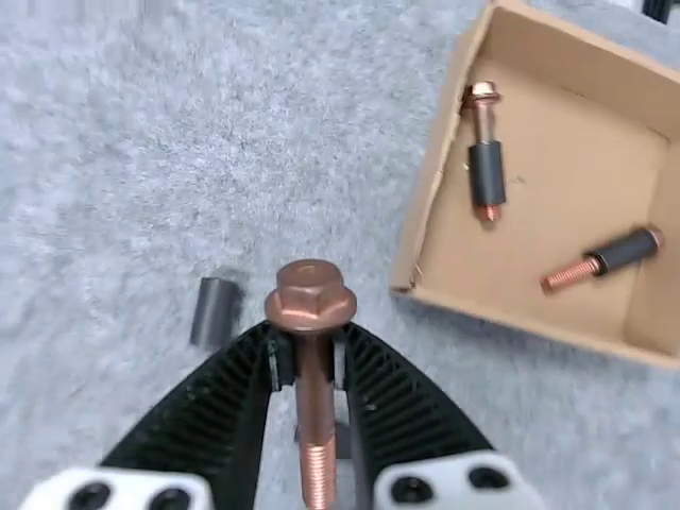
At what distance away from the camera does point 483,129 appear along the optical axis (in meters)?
0.252

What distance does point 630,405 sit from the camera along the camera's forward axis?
274 mm

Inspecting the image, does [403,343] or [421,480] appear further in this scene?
[403,343]

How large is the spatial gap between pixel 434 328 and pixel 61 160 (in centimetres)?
20.4

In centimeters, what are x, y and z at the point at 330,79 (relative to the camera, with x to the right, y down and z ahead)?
(0.2, -8.9, 25.4)

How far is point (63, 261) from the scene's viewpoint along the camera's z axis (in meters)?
0.228

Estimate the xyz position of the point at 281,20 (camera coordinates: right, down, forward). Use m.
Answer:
(-0.024, -0.119, 0.253)

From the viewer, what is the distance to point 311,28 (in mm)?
255

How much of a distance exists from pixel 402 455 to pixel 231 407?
0.113 ft

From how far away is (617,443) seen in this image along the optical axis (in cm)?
27.1

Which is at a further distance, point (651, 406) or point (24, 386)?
point (651, 406)

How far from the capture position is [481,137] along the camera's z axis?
0.828 feet

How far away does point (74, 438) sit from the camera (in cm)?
22.4

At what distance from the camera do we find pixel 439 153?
22.7 centimetres

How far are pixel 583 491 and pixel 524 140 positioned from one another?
0.197 metres

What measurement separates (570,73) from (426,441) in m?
0.244

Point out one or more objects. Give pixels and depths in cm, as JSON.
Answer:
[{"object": "grey carpeted table", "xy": [129, 159], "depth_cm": 23.5}, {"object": "copper flanged hex bolt", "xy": [309, 301], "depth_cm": 11.9}, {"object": "cardboard box", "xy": [424, 223], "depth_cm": 22.3}]

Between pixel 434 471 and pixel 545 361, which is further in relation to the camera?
pixel 545 361
